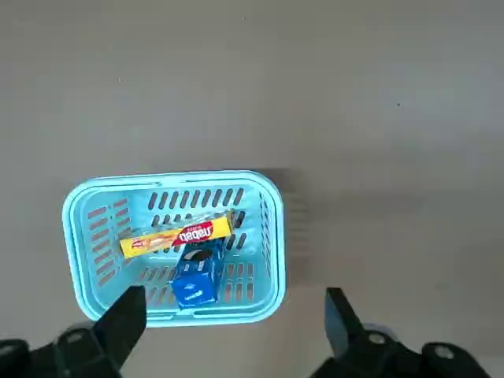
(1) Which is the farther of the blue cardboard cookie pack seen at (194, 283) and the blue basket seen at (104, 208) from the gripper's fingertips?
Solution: blue basket
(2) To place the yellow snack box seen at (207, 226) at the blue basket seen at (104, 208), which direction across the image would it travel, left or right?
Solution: left
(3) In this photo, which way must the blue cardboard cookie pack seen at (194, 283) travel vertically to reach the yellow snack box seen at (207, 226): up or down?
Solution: up
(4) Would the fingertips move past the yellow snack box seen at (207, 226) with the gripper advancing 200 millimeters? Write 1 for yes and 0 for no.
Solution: 0
